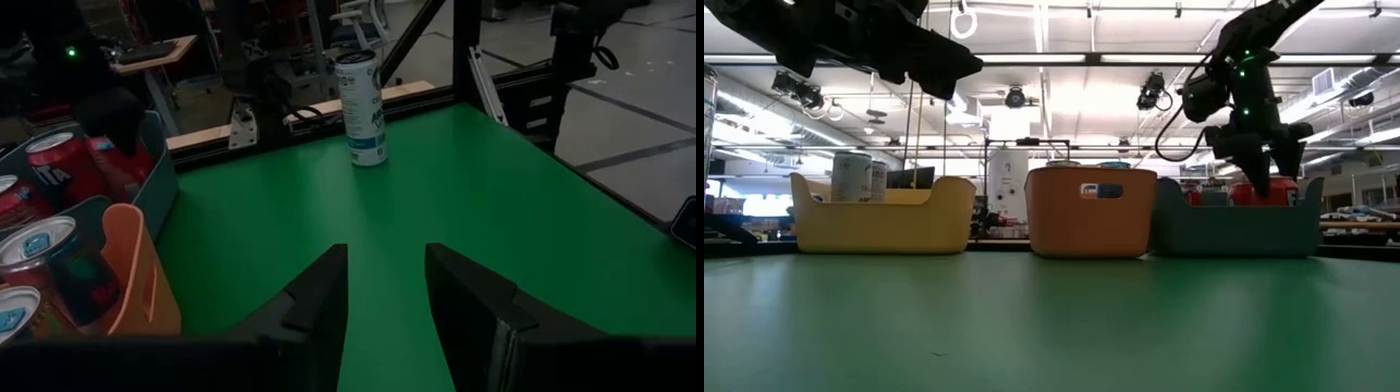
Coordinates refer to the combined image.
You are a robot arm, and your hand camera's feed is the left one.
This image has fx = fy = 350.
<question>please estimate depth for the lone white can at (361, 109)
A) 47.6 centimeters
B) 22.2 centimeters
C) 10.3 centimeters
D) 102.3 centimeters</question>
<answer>A</answer>
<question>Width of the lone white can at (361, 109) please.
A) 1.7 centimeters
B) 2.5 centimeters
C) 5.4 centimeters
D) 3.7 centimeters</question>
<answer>C</answer>
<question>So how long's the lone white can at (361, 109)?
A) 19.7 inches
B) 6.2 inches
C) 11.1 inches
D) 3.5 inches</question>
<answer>B</answer>
